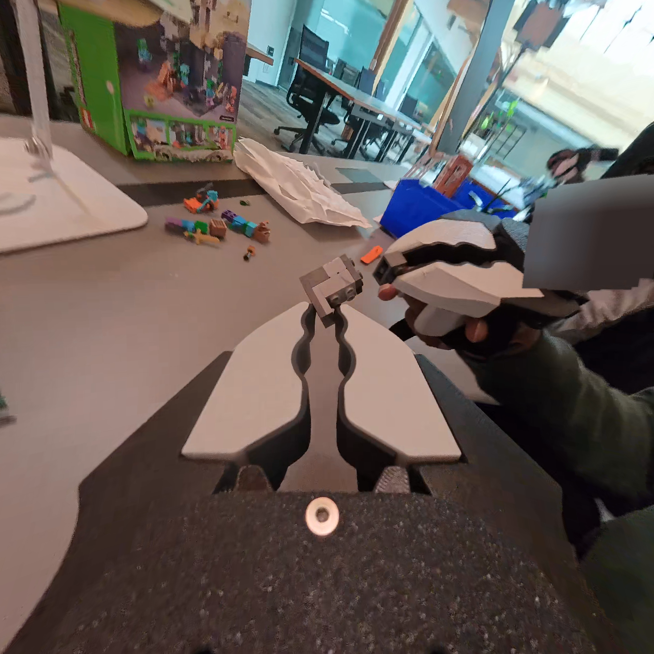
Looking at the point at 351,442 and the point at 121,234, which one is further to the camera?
the point at 121,234

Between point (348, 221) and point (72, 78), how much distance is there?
408 mm

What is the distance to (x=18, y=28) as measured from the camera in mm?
1102

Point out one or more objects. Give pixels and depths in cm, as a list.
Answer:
- small dark brick (382, 272): 14.2 cm

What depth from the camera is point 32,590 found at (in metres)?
0.117

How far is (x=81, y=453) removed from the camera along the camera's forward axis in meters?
0.152

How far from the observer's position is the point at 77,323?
0.651ft

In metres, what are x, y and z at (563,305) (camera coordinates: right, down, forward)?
(0.138, -0.013, 0.161)

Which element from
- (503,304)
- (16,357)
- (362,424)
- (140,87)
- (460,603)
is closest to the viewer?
(460,603)

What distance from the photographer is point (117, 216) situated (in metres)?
0.282

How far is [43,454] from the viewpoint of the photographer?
0.146 m

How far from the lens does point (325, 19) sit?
15.381ft

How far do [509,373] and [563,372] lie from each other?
4.5cm

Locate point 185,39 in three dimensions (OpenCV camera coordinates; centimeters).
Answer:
(-17.4, -35.5, 33.9)

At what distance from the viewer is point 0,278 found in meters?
0.196

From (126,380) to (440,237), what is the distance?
0.221m

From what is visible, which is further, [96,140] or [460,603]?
[96,140]

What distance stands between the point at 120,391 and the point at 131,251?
0.152 m
